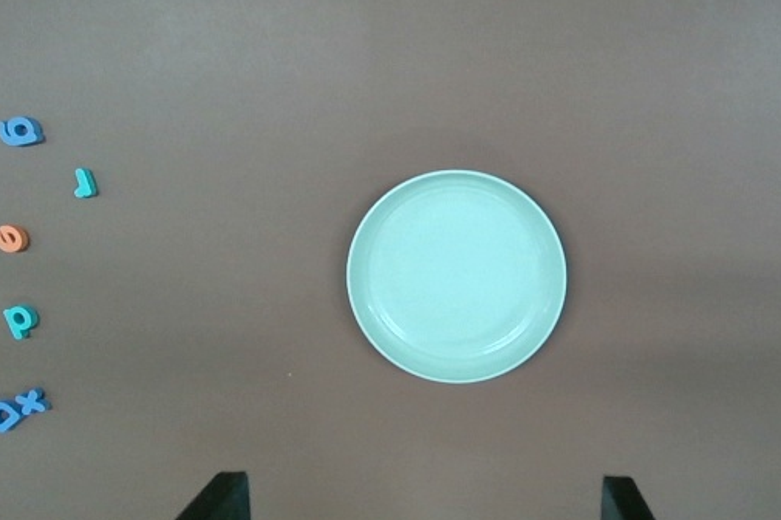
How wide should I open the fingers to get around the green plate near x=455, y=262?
about 8 inches

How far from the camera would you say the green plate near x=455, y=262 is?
about 22 inches

